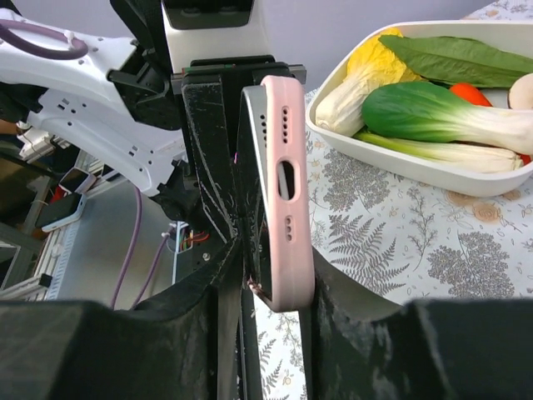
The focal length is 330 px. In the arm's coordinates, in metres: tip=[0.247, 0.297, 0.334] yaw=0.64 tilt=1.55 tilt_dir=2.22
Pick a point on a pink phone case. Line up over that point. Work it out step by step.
Pink phone case: pixel (289, 231)
Spot straight below the gripper: (265, 246)
Gap right in the image ~ 0.027 m
Gap up in the image ~ -0.027 m, after correcting for the viewing angle (in raw pixels, the point is above the landing spot)
Image right, in the arm's axes = (cos(yaw), sin(yaw)) = (cos(0.64), sin(0.64)) = (0.802, 0.597)
Image up, in the arm's axes = (-sin(yaw), cos(yaw)) = (-0.597, 0.802)
Move = gap right * image right + gap up * image up = 0.027 * (0.802, 0.597) + (-0.027) * (-0.597, 0.802) = (0.038, -0.006) m
New position = tip + move = (0.247, 0.297) + (0.038, -0.006) = (0.285, 0.291) m
Distance to move = sqrt(0.038**2 + (-0.006)**2) = 0.038 m
Lined up before moving (within 0.02 m)? 0.038 >= 0.02, so no
